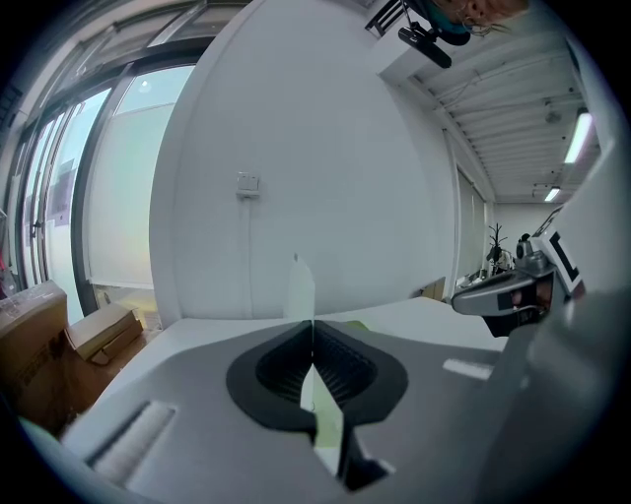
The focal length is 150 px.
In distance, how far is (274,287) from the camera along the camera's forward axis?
0.563 meters

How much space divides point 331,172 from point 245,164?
14.32 inches

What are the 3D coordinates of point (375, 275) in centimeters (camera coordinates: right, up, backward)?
(33.0, -13.7, -74.7)

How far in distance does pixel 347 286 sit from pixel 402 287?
18.22 inches

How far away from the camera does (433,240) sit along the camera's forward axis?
39.65 inches

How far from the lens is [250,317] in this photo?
1.761 feet

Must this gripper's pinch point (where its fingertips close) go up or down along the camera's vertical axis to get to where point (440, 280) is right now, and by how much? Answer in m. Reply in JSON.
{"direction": "down", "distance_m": 0.228}

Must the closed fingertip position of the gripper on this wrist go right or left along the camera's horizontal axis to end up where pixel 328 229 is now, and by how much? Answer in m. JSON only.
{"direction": "right", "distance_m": 0.059}

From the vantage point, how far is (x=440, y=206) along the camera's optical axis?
1.055 m

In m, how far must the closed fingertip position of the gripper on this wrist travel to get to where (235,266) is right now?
0.492

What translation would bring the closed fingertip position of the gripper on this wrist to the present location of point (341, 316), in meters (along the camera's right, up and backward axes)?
(0.108, -0.220, -0.455)

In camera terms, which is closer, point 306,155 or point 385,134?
point 306,155

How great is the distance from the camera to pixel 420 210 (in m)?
0.904

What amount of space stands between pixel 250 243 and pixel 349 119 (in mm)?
810

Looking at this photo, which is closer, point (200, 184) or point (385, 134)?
point (200, 184)

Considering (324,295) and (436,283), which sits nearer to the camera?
(324,295)

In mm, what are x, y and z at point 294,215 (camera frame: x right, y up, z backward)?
(-74, 136, -570)

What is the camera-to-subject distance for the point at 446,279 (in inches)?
46.77

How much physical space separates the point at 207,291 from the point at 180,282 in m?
0.108

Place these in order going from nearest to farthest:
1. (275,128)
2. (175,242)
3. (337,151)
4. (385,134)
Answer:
(175,242) < (275,128) < (337,151) < (385,134)

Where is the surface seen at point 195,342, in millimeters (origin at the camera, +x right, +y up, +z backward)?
(-352, -279, -331)

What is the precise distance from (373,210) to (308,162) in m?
0.395

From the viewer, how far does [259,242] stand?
53.2 cm

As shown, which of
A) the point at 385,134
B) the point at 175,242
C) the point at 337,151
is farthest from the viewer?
the point at 385,134

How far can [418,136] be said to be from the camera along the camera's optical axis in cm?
90.8

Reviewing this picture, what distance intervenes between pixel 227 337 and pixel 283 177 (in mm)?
600

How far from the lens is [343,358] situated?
0.218 ft
